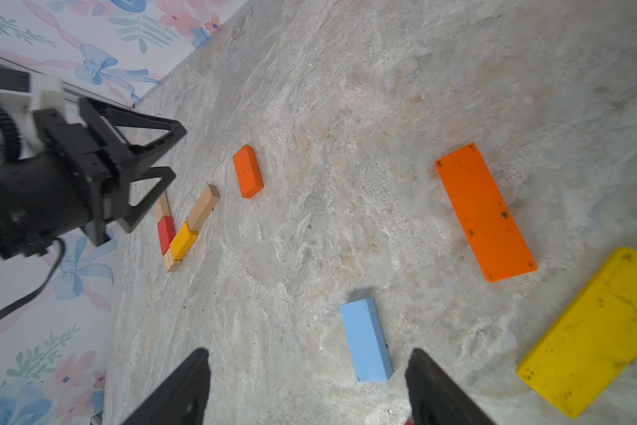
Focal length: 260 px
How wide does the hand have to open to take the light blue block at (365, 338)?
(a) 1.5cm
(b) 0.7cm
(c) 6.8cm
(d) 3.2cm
d

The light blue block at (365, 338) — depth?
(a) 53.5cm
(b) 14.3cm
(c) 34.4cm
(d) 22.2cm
d

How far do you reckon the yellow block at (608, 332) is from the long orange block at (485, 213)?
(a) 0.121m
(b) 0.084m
b

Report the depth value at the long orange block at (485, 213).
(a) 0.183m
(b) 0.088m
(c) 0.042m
a

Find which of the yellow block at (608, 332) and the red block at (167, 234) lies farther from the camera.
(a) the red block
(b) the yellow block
a

